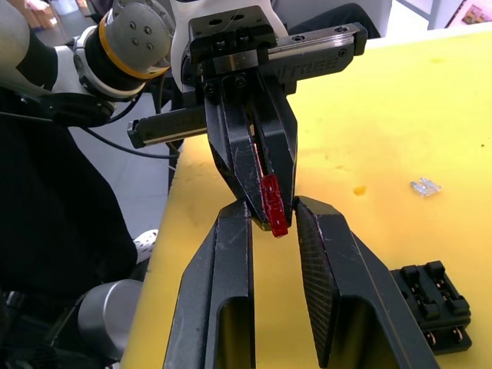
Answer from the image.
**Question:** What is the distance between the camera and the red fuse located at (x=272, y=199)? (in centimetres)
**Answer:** I'd say 9.3cm.

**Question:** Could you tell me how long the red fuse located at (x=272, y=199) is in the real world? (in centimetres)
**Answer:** 1.9cm end to end.

